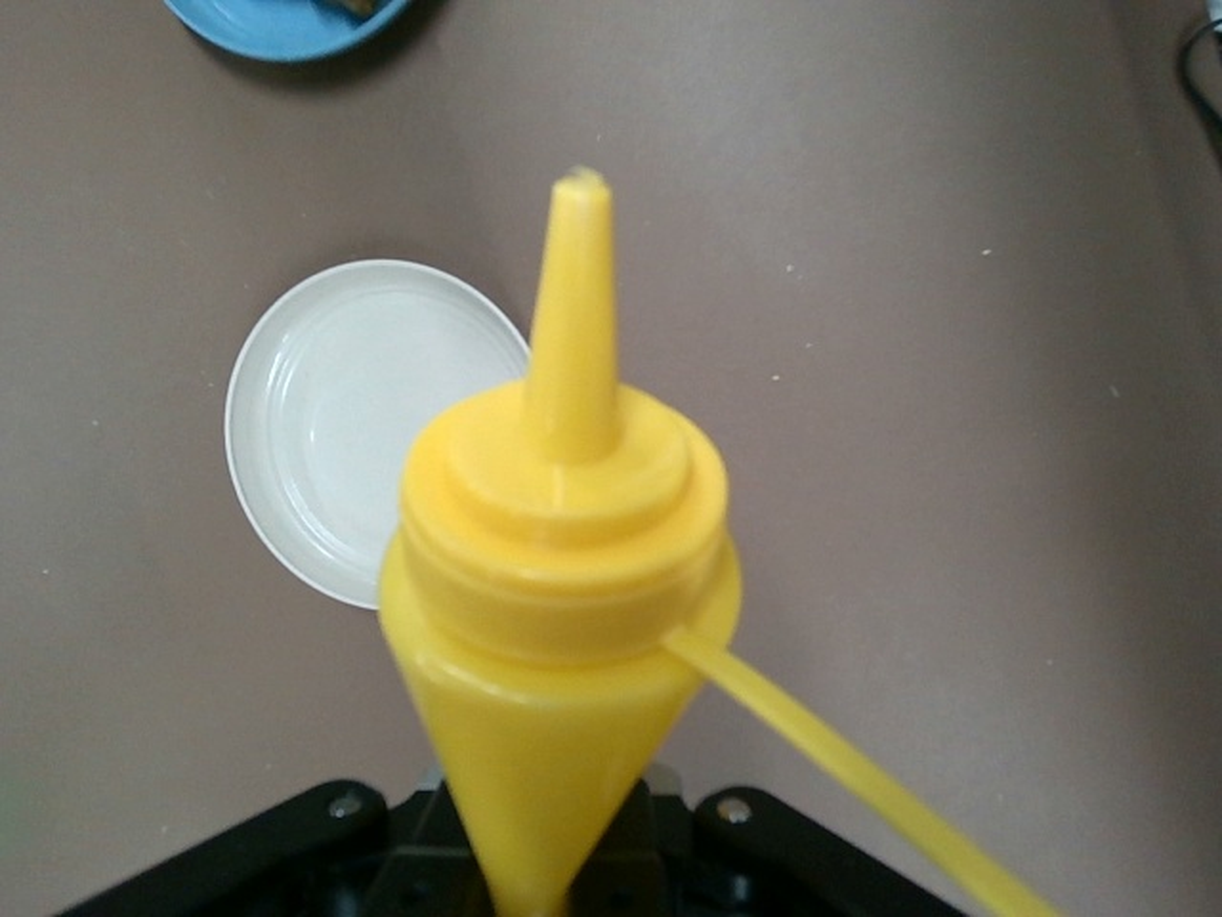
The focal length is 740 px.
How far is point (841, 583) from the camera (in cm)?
41.4
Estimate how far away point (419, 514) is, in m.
0.09
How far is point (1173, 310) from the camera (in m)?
0.37
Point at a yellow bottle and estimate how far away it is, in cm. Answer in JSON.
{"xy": [562, 539], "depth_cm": 8.6}
